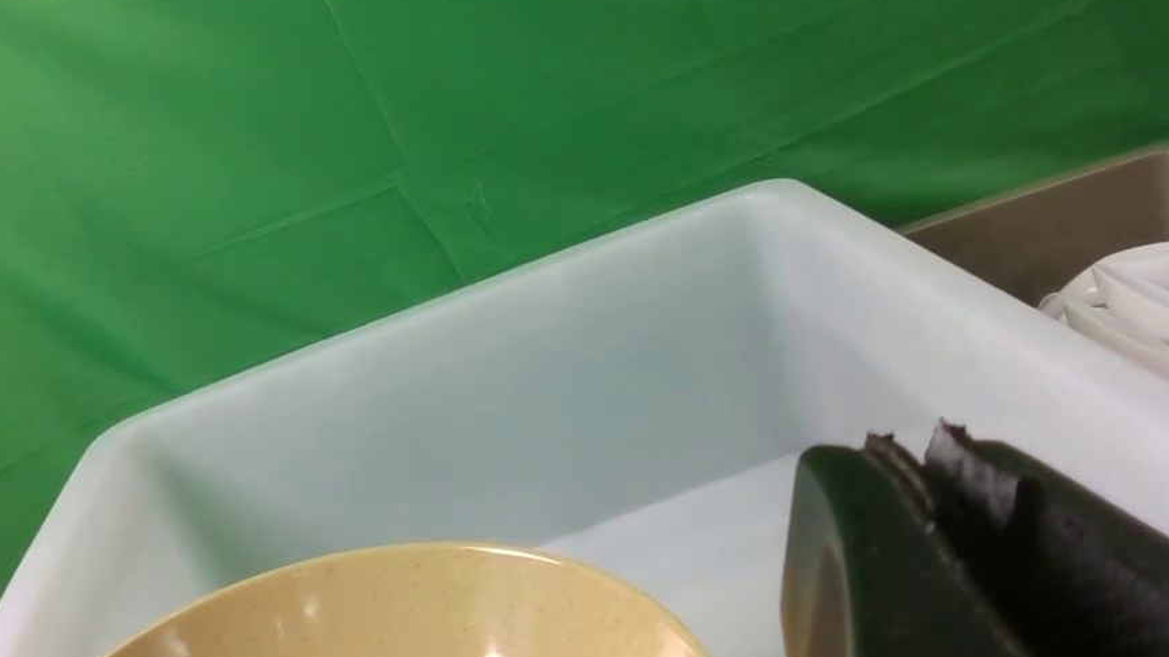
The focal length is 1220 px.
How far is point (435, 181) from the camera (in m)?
0.697
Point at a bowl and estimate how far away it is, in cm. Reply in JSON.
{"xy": [415, 619], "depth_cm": 45.1}
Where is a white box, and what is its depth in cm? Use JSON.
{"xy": [578, 411], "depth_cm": 66.8}
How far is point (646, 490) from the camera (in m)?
0.678
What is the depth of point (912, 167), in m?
0.717
